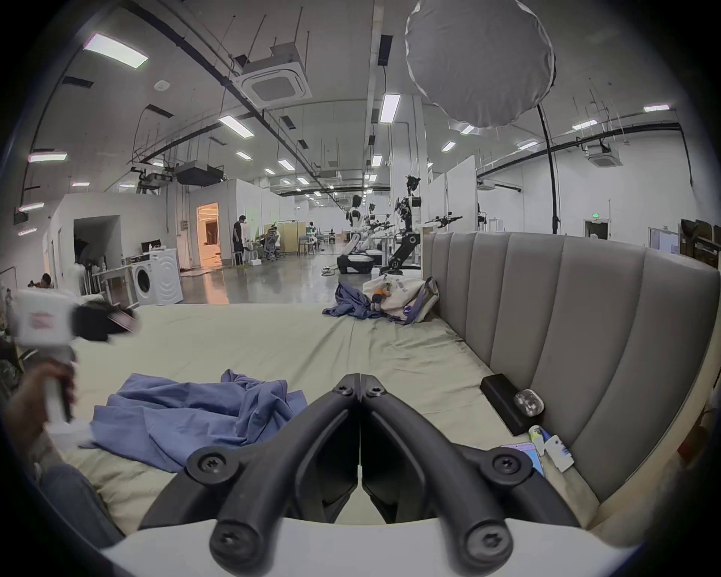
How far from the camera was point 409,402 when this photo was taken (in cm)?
40.6

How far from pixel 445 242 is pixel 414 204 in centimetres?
172.5

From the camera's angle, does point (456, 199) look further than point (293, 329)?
Yes

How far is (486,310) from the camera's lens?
505 mm

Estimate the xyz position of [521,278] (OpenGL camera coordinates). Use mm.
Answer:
(340, 22, -368)

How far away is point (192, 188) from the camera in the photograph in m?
5.642

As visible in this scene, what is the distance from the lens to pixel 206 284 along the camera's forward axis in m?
4.037

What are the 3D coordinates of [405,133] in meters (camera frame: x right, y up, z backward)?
(1.336, 4.598, -5.140)

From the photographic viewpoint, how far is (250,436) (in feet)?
0.926

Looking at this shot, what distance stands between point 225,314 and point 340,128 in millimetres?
7423

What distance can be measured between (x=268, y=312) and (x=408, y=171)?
5.985 meters

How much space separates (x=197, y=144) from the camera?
4464mm

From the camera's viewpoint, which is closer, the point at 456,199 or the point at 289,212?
the point at 456,199

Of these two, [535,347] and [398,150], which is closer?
[535,347]

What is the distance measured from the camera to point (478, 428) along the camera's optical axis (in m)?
0.308

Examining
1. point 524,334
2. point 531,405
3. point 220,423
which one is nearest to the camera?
point 531,405

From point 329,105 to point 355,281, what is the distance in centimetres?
555.4

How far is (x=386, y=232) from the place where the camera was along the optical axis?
14.126 ft

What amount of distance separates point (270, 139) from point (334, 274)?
5.296 m

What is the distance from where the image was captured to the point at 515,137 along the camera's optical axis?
4.992 meters

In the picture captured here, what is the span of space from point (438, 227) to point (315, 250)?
5.405m

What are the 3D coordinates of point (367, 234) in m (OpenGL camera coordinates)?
(0.135, 1.059, -4.074)

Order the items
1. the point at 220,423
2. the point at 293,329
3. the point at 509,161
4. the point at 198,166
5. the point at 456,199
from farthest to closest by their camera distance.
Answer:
the point at 509,161 > the point at 198,166 > the point at 456,199 > the point at 293,329 > the point at 220,423
